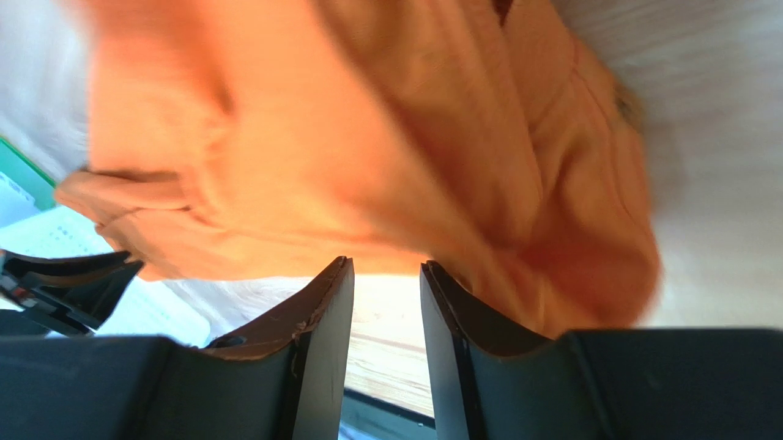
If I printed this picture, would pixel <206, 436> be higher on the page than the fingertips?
No.
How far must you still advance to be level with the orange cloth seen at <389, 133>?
About 2.0 centimeters.
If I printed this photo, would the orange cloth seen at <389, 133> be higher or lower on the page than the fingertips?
Higher.
